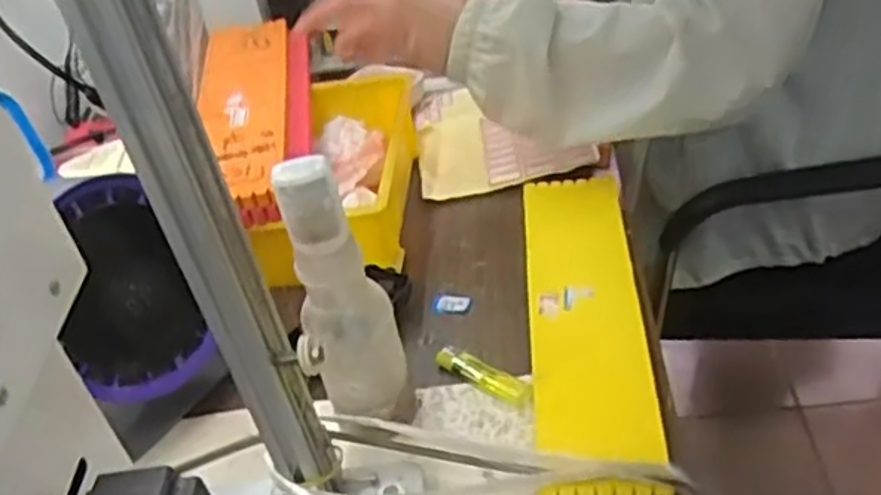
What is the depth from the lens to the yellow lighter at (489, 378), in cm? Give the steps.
Edges: (435, 357), (531, 397)
Actual size parallel to the image plane: about 7.4 cm
Size in the image = sqrt((531 - 435)^2 + (397 - 357)^2) = 104 px
Focal length: about 850 px
Depth = focal length * actual size / size in the image = 850 * 7.4 / 104 = 60.5 cm
